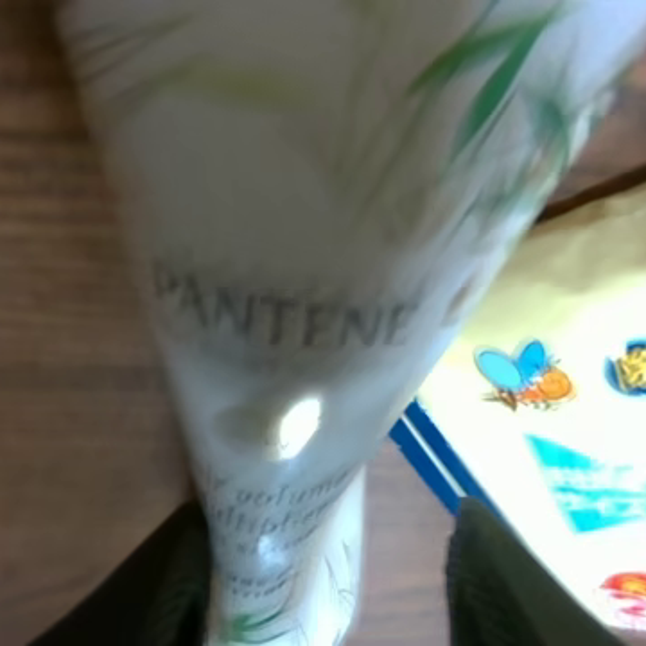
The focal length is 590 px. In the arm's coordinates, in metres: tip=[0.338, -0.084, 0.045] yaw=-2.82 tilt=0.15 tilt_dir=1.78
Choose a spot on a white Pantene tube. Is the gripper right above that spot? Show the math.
White Pantene tube: pixel (340, 137)
Going straight down, the gripper lands at: (321, 340)
Offset right in the picture ≈ 0.003 m
Offset up in the picture ≈ 0.054 m
Picture right, in the arm's axes = (cos(yaw), sin(yaw)) = (cos(-2.82), sin(-2.82)) = (-0.949, -0.316)
Picture up, in the arm's axes = (-sin(yaw), cos(yaw)) = (0.316, -0.949)
Move = offset right × picture right + offset up × picture up = 0.003 × (-0.949, -0.316) + 0.054 × (0.316, -0.949) = (0.014, -0.052) m
New position = tip + move = (0.338, -0.084) + (0.014, -0.052) = (0.352, -0.136) m
Distance to move = √(0.014² + (-0.052)²) = 0.054 m
Lined up (within 0.02 m)? 0.054 ≥ 0.02, so no
